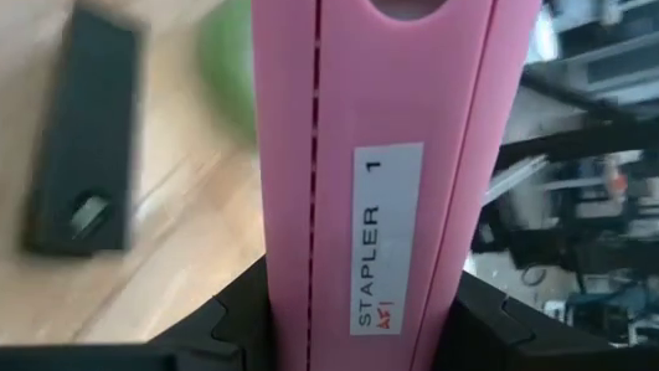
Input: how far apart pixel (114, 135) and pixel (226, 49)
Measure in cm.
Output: Roughly 14 cm in a straight line.
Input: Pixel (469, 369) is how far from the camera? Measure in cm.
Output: About 7 cm from the camera.
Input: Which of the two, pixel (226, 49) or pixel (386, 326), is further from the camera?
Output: Pixel (226, 49) sits farther back.
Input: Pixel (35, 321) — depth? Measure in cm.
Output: 18 cm, roughly.
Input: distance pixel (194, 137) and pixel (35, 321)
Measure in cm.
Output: ~14 cm
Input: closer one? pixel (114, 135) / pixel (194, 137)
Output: pixel (114, 135)
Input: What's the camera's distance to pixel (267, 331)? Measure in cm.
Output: The camera is 7 cm from pixel (267, 331).
